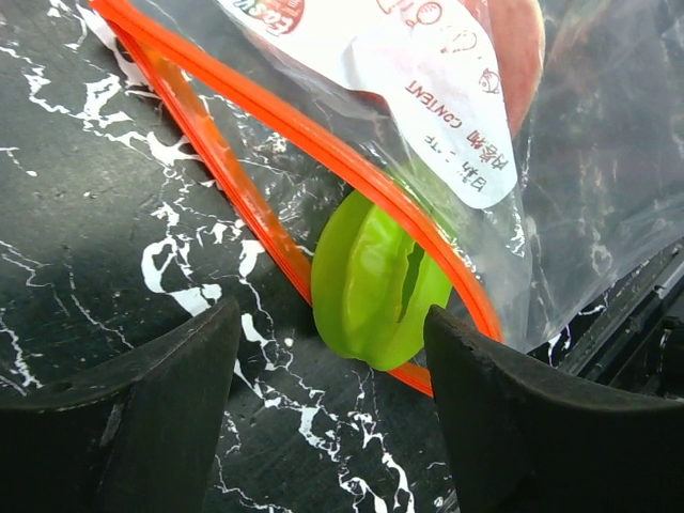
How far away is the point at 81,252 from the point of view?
6.03 inches

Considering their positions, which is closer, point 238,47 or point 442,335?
point 442,335

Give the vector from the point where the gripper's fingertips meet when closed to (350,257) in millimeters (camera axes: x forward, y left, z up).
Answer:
(15, -8, 20)

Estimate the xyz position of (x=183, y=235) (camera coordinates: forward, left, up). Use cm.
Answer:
(17.0, 6.1, 1.0)

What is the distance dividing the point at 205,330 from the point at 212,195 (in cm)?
7.9

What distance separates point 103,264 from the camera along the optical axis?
0.514ft

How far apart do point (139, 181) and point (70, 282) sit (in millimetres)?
45

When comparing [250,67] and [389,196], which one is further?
[250,67]

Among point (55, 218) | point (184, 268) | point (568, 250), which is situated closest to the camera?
point (55, 218)

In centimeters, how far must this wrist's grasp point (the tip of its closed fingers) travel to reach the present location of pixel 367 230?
3.7

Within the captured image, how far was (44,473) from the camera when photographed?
0.056 metres

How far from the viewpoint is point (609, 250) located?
1.041ft

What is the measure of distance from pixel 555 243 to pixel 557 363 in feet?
0.280

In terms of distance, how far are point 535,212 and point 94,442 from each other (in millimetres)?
275

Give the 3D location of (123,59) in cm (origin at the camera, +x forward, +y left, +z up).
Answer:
(15.7, 8.0, 7.6)

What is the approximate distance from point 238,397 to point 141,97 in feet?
0.425

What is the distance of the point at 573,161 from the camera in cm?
28.7

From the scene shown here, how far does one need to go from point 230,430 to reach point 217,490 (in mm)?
26

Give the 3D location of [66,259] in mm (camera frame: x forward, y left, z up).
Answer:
(151, 97, 0)

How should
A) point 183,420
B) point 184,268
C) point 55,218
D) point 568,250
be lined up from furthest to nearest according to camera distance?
point 568,250 → point 184,268 → point 55,218 → point 183,420

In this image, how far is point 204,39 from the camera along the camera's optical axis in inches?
6.67

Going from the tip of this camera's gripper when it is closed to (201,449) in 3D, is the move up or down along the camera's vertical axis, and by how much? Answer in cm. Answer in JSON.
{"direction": "down", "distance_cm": 3.2}

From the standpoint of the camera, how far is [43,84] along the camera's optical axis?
0.145 m

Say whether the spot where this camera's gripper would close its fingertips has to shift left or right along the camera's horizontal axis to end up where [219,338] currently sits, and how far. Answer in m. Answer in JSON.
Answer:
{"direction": "left", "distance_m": 0.033}

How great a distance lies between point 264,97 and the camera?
131 mm

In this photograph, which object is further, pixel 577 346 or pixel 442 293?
pixel 577 346

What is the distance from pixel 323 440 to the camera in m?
0.206
